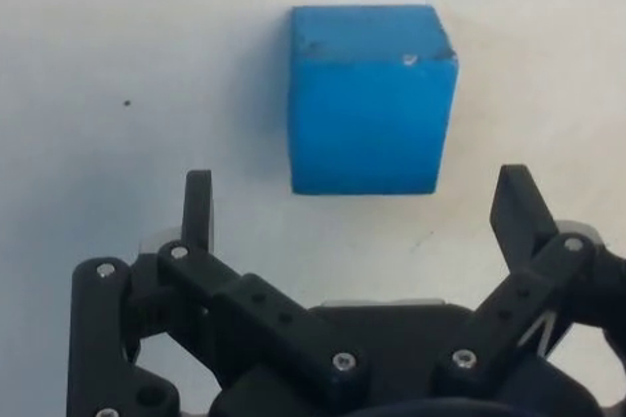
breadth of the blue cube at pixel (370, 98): 2.0 inches.
